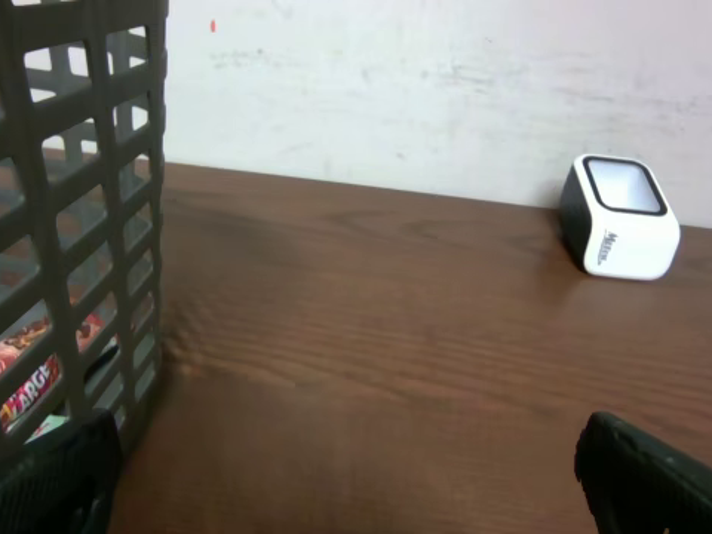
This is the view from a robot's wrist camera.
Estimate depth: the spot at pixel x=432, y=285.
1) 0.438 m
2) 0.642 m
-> 1
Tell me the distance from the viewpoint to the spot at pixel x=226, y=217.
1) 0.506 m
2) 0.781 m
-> 1
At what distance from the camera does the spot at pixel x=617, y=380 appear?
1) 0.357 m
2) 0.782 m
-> 1
